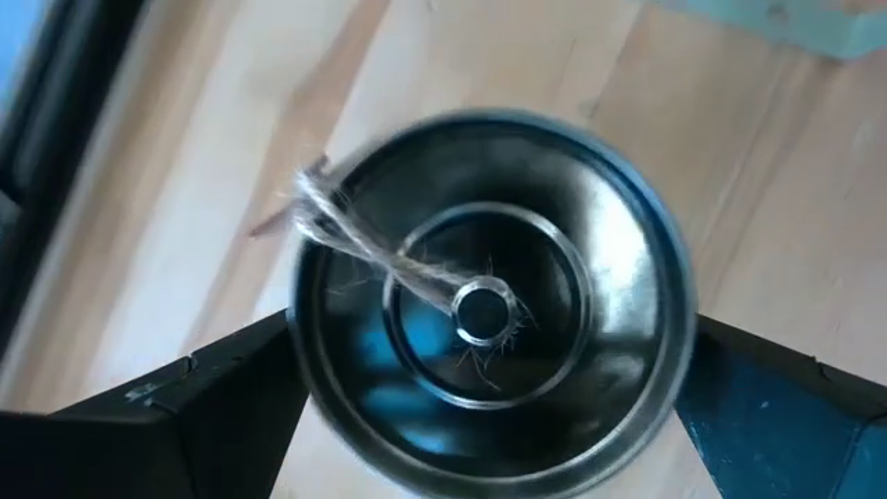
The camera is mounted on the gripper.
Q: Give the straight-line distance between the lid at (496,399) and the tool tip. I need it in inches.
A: 0.8 in in a straight line.
